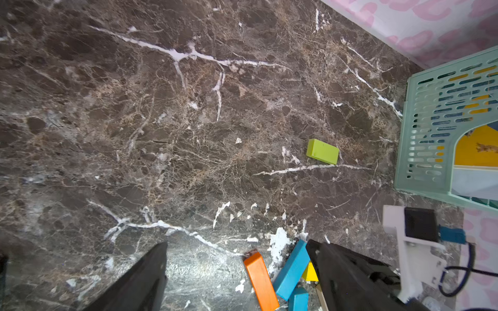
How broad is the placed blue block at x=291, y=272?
3.4 cm
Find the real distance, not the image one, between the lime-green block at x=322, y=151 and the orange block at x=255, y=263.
21.1 cm
